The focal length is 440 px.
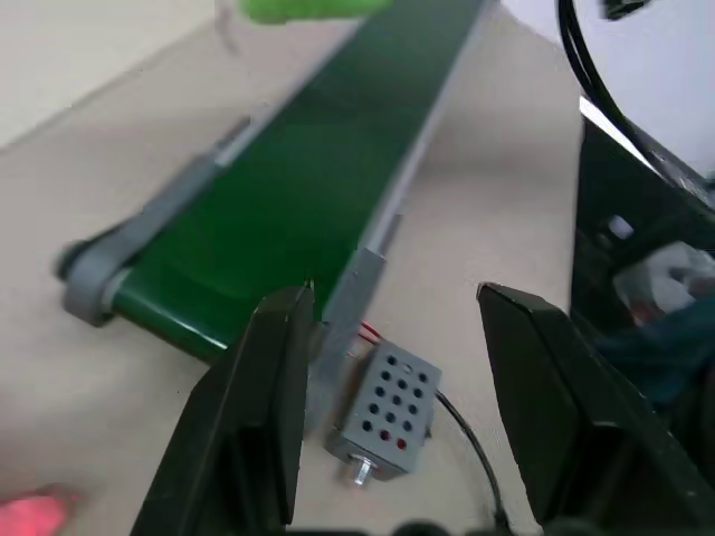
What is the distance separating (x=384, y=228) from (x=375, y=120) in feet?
0.295

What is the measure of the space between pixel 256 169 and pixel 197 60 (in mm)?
195

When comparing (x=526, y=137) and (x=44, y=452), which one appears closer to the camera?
(x=44, y=452)

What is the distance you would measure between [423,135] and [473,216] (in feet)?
0.326

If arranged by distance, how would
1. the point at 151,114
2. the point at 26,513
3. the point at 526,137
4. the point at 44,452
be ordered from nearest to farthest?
the point at 26,513, the point at 44,452, the point at 151,114, the point at 526,137

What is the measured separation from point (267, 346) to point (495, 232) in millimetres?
324

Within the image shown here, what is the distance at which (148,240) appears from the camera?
0.180m

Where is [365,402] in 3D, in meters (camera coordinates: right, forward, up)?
(0.004, 0.216, -0.065)

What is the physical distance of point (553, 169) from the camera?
45.7cm

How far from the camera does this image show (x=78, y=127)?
28.3cm

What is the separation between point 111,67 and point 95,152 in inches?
3.43

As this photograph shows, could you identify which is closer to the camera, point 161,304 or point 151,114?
point 161,304

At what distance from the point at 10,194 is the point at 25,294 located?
0.216 ft

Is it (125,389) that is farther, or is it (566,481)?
(125,389)

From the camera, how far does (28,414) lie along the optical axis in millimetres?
192

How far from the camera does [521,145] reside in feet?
1.507

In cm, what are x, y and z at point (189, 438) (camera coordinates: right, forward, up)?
(-2.4, 6.3, -2.4)

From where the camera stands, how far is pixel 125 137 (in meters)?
0.291

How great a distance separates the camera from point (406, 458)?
0.680ft

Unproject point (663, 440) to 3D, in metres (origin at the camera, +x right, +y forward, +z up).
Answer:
(0.044, 0.062, -0.024)

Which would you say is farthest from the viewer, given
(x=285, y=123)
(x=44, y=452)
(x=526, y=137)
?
(x=526, y=137)

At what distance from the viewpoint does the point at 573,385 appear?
0.065 metres

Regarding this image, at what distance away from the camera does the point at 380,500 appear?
0.723ft
